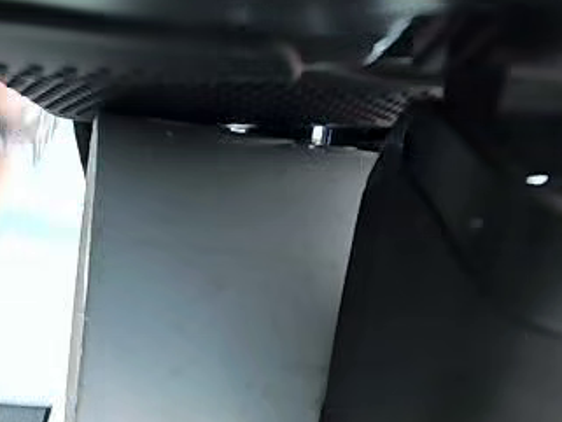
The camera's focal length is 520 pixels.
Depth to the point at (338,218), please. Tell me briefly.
Looks like 3.2 inches.
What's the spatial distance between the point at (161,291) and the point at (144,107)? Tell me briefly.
Approximately 1.1 inches.
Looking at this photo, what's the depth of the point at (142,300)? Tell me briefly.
About 3.0 inches.
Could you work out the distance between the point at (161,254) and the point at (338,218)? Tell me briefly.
Roughly 1.1 inches.
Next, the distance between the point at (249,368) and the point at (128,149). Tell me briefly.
Just about 1.5 inches.
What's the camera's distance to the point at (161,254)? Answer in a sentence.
That's 3.1 inches.
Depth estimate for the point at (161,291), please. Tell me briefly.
Around 3.0 inches.
